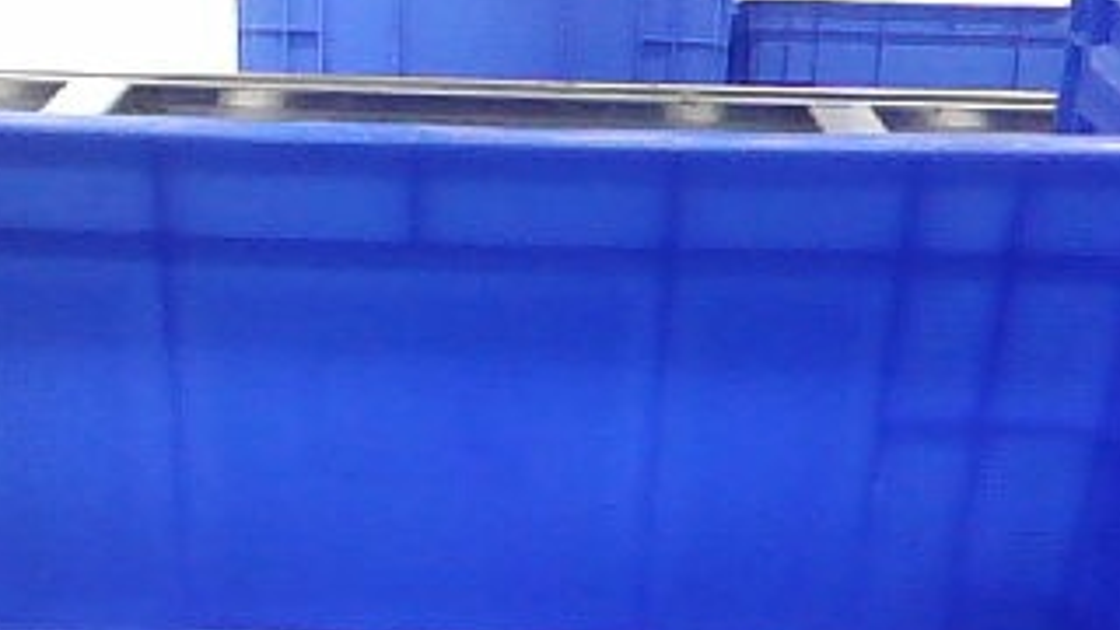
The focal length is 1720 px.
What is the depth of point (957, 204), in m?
0.463
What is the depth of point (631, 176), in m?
0.461
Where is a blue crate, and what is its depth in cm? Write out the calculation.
Pixel: (386, 5)
Edge pixels: (241, 0), (731, 14)
Size in pixels = √((731 - 241)² + (14 - 0)²) = 490 px
Actual size ≈ 37.9 cm
Depth = focal length × actual size / size in pixels = 1720 × 37.9 / 490 = 133.0 cm
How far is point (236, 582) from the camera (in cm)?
52.1
